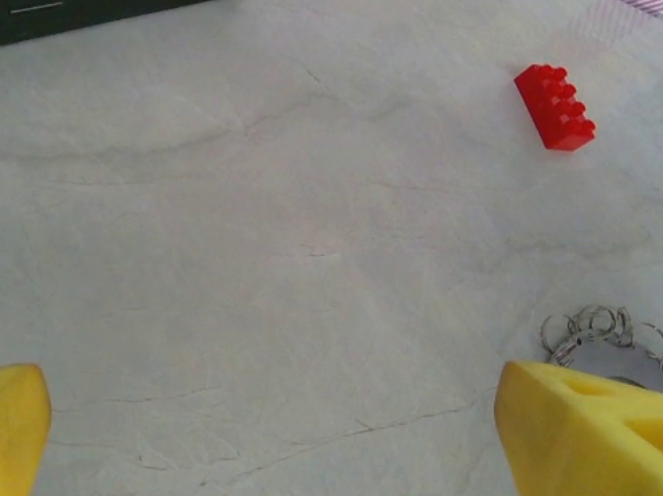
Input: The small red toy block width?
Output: approx. 3.2 cm
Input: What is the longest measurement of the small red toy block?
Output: approx. 7.0 cm
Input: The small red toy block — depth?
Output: approx. 37.1 cm
